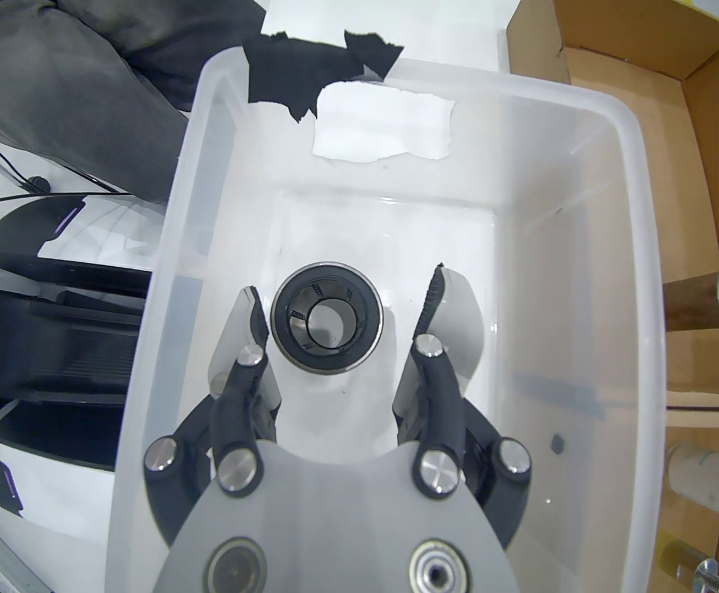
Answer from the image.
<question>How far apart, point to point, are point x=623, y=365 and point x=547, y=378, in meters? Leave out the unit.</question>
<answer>0.045</answer>
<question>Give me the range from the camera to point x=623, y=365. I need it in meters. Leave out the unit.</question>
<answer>0.100</answer>
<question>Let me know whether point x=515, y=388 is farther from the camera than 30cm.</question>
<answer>nope</answer>
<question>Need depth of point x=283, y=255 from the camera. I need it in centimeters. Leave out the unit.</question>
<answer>19.6</answer>
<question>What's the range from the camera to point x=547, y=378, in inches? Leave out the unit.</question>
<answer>5.5</answer>
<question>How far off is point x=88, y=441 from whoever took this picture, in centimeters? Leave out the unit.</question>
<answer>40.4</answer>
